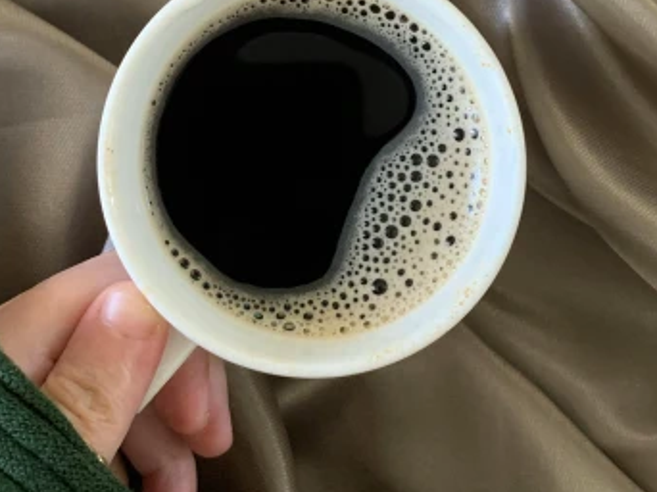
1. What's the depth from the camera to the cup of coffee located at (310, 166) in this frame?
336 millimetres.
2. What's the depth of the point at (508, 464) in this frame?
341 millimetres.
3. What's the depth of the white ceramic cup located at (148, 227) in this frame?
294 millimetres.
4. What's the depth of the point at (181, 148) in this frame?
323 millimetres.
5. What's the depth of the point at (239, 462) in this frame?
336 millimetres.
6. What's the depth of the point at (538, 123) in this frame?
338 millimetres.
